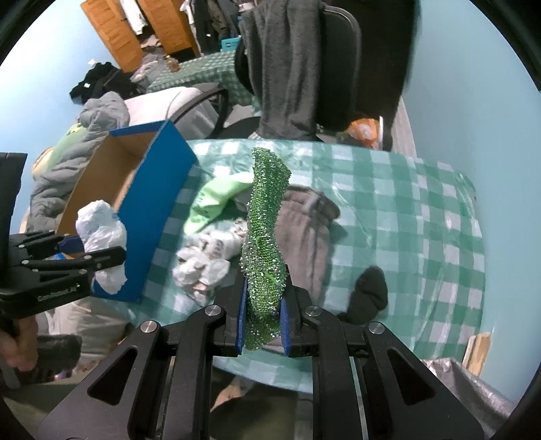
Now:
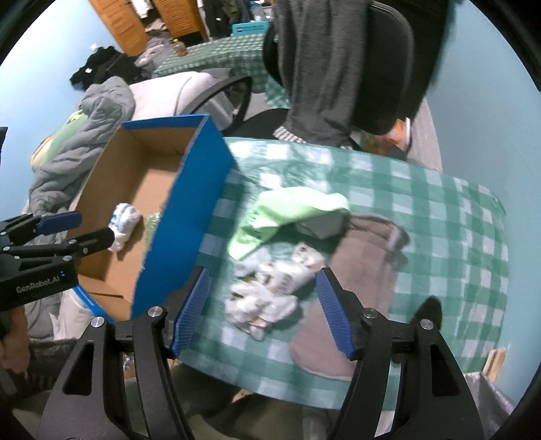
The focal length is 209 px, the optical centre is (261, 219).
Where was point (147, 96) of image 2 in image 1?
[141, 110]
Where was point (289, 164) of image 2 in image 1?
[238, 156]
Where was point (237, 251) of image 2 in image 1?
[190, 229]
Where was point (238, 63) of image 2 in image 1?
[225, 77]
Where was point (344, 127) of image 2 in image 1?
[307, 127]
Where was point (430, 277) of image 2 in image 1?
[376, 250]
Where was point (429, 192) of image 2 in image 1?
[374, 170]
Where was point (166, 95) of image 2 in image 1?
[158, 108]
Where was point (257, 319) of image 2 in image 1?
[198, 283]
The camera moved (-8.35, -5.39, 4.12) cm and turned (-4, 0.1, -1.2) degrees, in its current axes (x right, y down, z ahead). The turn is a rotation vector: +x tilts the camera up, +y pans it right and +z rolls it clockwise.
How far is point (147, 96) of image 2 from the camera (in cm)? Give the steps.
Match in image 1: (141, 110)
Lens distortion: too large to triangulate
Depth by eye ~ 98.7 cm
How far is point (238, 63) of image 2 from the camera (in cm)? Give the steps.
Match in image 1: (225, 77)
Lens distortion: too large to triangulate
Depth by eye ~ 117.6 cm
